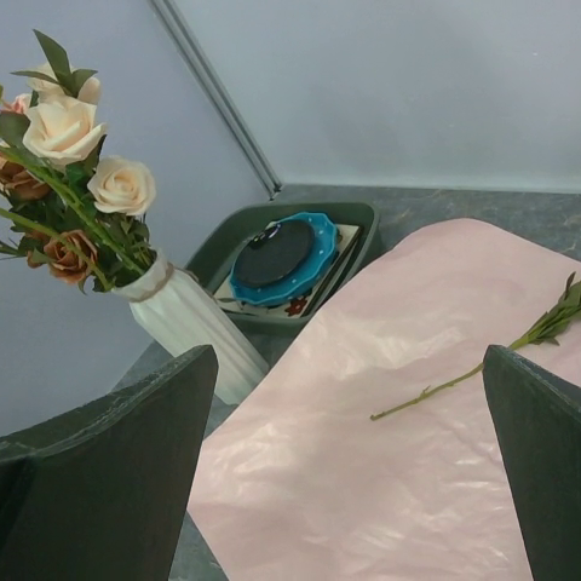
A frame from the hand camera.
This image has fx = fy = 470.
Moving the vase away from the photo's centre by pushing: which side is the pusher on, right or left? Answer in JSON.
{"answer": "right"}

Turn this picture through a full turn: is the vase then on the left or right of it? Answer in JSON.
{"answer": "left"}

